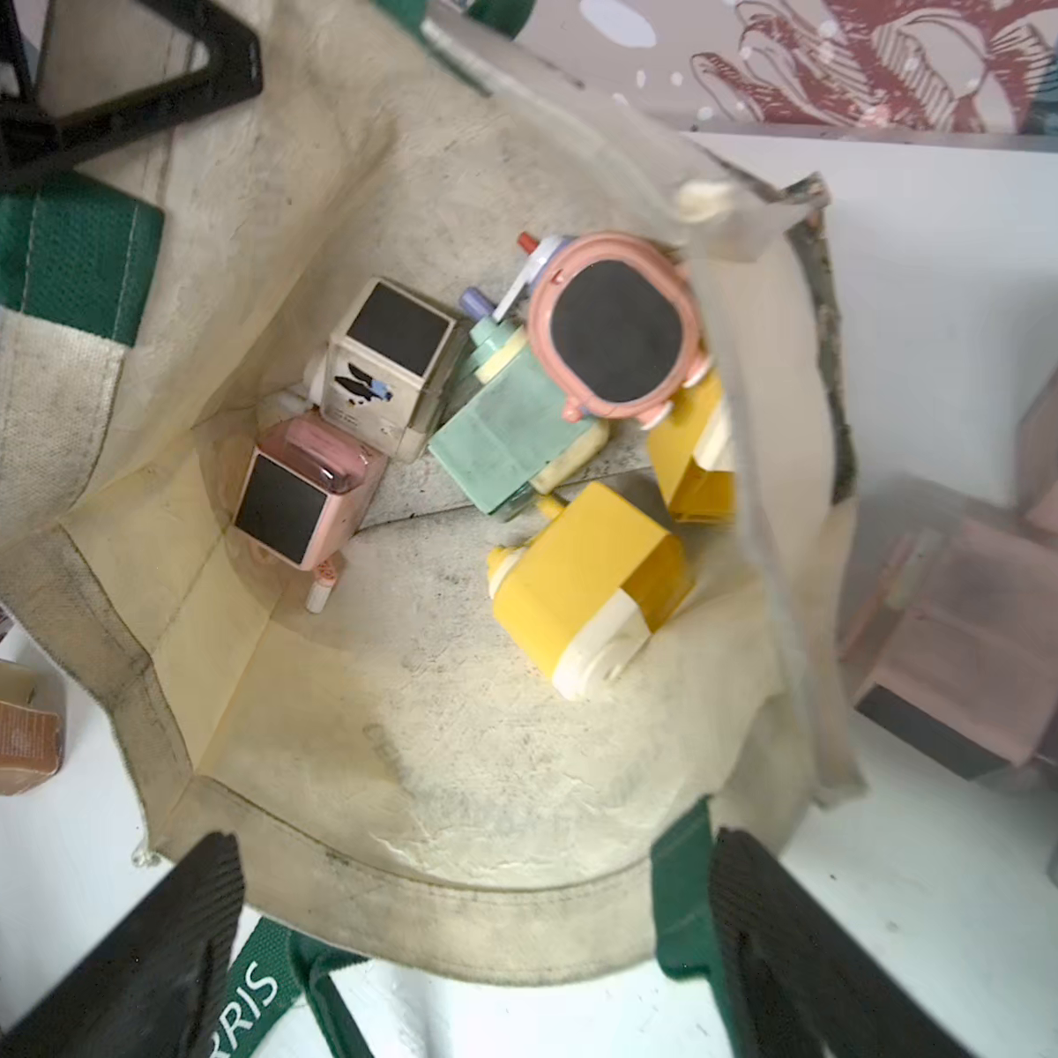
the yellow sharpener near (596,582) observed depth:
277 millimeters
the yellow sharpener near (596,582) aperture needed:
83 millimeters
